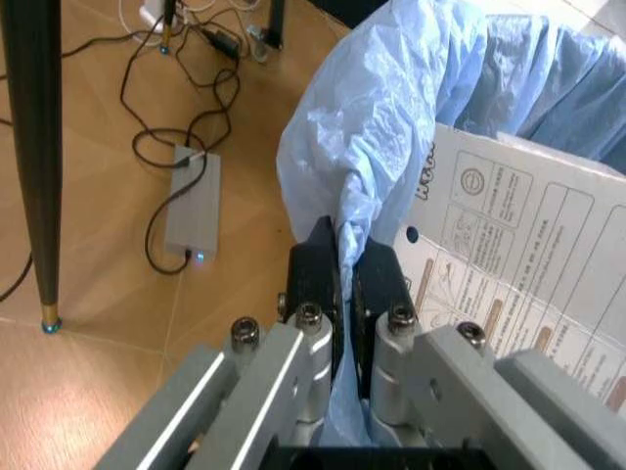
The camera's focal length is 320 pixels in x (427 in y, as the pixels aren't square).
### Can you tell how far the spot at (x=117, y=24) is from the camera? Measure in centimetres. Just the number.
107.8

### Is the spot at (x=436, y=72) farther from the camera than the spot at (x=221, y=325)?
No.

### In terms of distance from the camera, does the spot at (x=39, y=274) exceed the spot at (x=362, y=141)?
Yes.

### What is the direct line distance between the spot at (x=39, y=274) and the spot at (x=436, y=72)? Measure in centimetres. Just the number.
71.6

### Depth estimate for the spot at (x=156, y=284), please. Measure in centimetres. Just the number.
82.3

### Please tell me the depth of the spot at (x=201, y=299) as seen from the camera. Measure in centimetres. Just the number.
85.9

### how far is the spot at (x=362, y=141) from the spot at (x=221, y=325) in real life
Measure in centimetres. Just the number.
82.0

